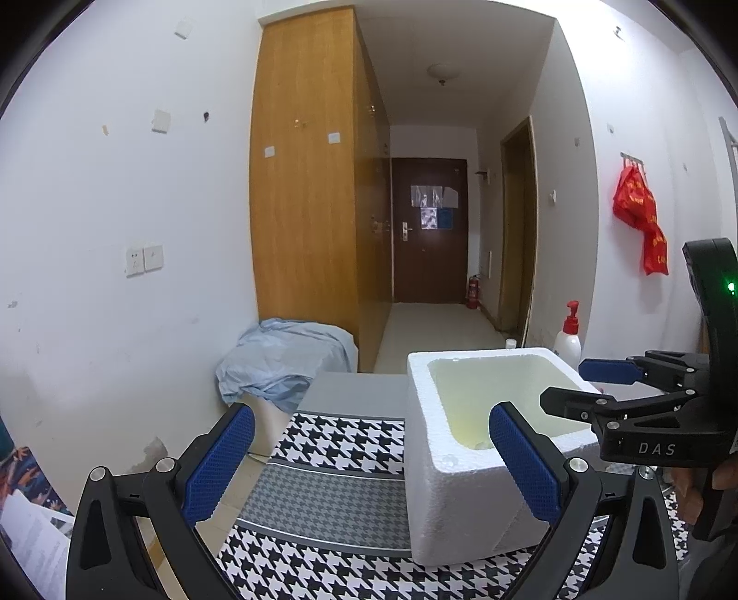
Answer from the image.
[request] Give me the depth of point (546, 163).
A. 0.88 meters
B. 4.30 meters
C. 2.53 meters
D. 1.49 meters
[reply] D
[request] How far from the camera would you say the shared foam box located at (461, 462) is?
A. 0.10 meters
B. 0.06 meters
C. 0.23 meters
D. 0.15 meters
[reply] D
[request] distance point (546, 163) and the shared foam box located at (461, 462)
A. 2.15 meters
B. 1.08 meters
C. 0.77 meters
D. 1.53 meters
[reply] A
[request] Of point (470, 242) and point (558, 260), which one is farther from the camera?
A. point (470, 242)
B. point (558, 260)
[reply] A
